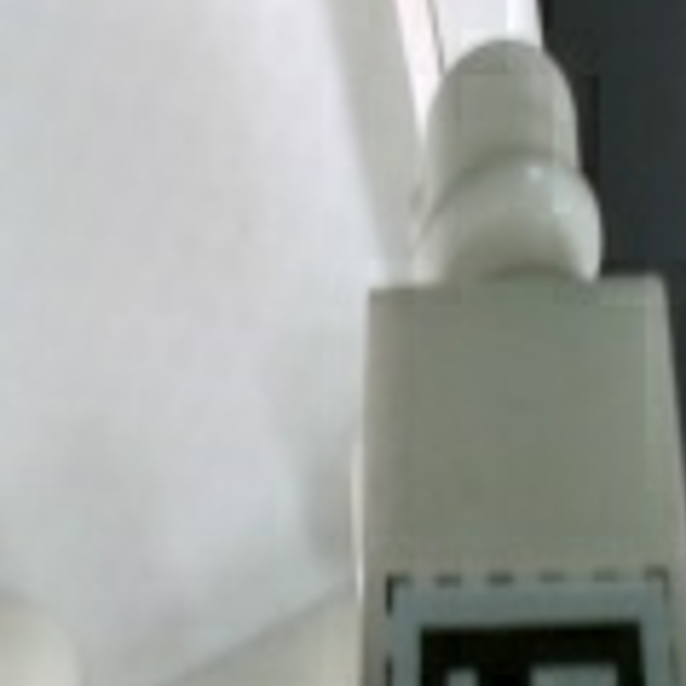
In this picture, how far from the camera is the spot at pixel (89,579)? Roughly 26.1 cm from the viewpoint.
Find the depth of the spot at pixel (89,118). About 21.8 cm.
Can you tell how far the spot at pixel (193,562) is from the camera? About 26.1 cm.
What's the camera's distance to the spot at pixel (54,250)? Somewhere near 22.9 cm.
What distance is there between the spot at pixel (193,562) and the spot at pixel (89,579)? 2.8 cm
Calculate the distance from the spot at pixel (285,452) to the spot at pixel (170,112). About 6.1 cm.
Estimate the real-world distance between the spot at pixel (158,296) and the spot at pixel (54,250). It's about 2.4 cm.
